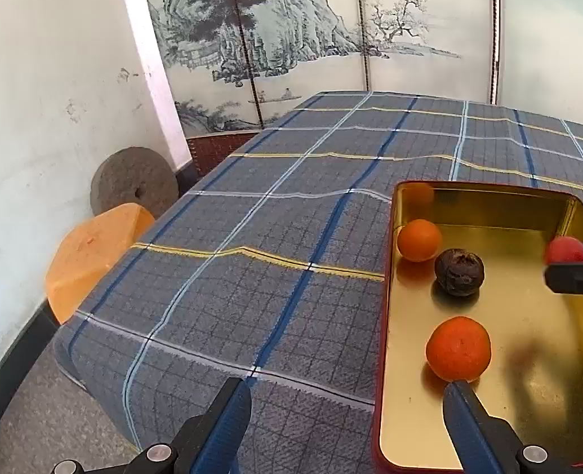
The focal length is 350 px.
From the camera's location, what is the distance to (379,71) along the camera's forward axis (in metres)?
1.115

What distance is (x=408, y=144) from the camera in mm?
464

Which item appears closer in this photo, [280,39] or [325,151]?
[325,151]

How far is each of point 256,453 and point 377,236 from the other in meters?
0.211

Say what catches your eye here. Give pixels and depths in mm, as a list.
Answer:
- red fruit (566, 250): 157 mm
- round stone (134, 182): 1505 mm
- dark wrinkled fruit (459, 271): 225 mm
- orange stool (90, 255): 734 mm

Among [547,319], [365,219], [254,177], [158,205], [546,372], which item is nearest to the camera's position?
[546,372]

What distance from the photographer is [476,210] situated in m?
0.280

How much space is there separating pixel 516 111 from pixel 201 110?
1.411 m

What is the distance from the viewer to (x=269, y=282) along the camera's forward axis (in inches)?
11.41

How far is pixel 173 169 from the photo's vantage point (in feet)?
5.919

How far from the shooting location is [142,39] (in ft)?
4.632

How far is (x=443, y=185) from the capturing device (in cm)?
27.7

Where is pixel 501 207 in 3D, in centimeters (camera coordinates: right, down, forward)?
(18.6, -3.3, 27.1)

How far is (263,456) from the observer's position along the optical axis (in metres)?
0.171

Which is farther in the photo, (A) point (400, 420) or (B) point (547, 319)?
(B) point (547, 319)

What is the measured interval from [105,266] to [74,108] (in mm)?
1018

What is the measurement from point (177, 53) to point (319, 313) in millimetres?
1613

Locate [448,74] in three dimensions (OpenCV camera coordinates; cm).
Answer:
(45.8, -53.0, 91.8)
